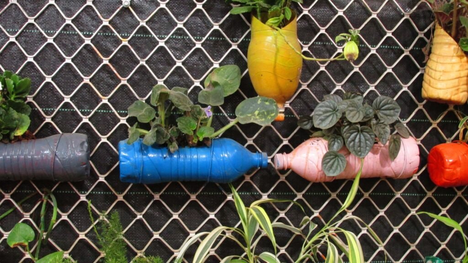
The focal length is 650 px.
| the pink plastic bottle planter at 371,167 size along longest axis | 230 mm |
| width across the yellow plastic bottle planter at 274,62 | 82 mm |
| the plastic bottle at 188,162 max extent | 224 mm |
